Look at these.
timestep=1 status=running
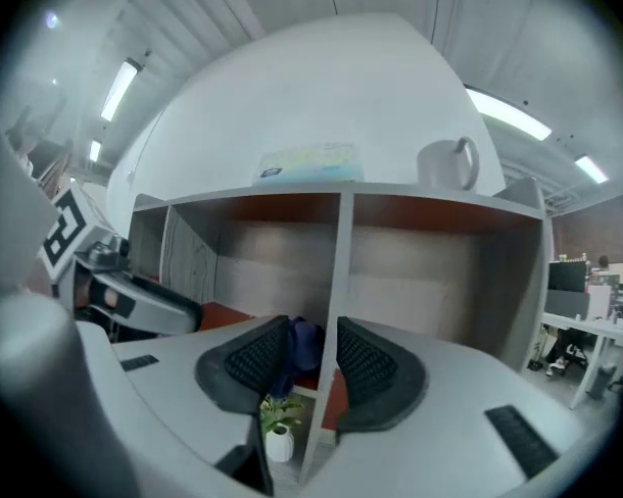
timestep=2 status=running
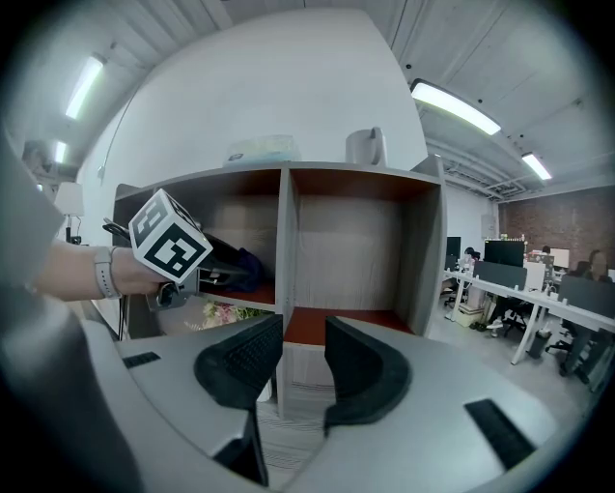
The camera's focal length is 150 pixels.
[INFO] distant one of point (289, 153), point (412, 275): point (412, 275)
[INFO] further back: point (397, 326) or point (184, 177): point (397, 326)
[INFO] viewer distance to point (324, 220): 32.2 centimeters
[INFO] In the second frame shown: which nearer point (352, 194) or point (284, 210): point (284, 210)
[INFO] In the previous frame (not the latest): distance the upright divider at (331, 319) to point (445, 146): 24.8 centimeters
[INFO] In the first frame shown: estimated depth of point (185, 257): 26.3 centimeters
